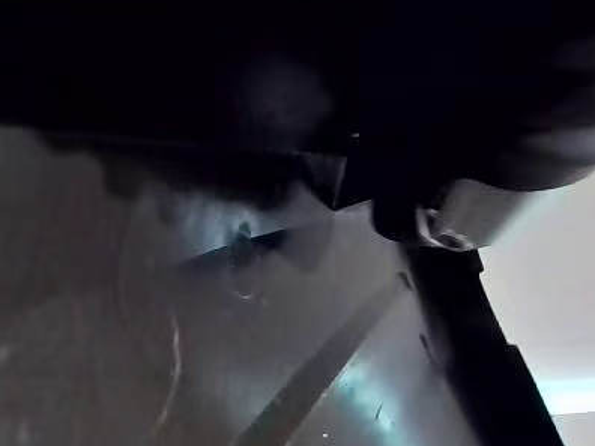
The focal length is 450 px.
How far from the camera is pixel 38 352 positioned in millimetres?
62

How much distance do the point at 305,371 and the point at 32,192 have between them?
67mm

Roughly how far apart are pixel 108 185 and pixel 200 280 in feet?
0.081

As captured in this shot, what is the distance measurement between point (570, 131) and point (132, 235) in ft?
0.259

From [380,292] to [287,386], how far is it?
5.5 centimetres

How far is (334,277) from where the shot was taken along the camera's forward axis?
0.406 feet

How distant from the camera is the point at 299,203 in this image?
11.8cm

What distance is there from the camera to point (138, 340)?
0.239 feet

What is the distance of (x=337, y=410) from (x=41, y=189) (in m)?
0.081

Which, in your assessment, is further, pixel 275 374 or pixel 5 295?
pixel 275 374

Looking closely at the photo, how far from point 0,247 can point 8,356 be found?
0.015 m

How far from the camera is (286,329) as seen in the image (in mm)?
102

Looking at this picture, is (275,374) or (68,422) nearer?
(68,422)

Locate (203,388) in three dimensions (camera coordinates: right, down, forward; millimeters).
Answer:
(-16, 28, 79)

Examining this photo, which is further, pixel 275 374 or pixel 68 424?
pixel 275 374

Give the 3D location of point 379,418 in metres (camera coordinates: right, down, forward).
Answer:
(0.021, 0.052, 0.125)

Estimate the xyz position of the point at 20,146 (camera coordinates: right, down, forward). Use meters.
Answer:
(-0.038, -0.011, 0.061)

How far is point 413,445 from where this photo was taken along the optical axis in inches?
5.63

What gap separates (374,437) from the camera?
0.398ft

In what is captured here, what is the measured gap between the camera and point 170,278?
0.081m

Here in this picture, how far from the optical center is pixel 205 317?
0.084 meters
